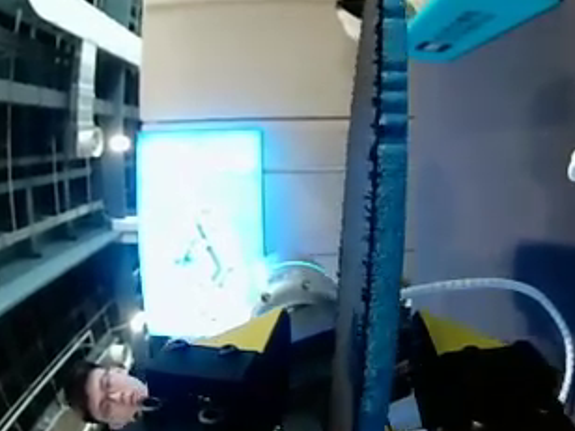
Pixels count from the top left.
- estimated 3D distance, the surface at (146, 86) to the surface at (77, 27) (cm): 345.9
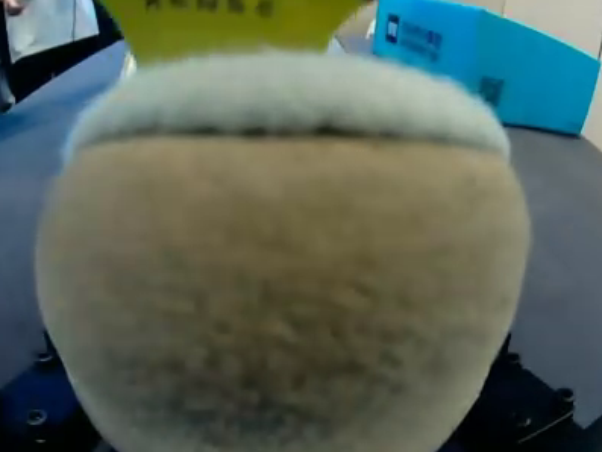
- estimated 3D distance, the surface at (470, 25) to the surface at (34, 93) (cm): 66.0
